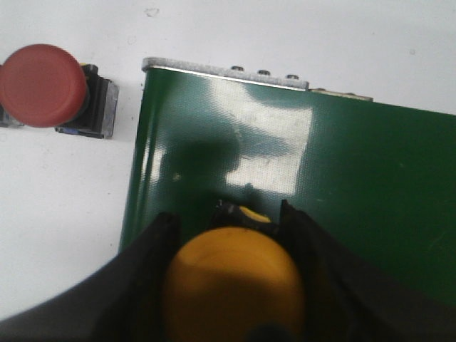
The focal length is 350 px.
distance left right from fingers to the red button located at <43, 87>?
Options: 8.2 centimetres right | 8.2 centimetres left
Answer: 8.2 centimetres left
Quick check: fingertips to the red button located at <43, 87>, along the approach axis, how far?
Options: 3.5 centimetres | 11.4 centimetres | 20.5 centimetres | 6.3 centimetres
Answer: 6.3 centimetres
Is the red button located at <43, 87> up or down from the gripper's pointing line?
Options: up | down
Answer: up
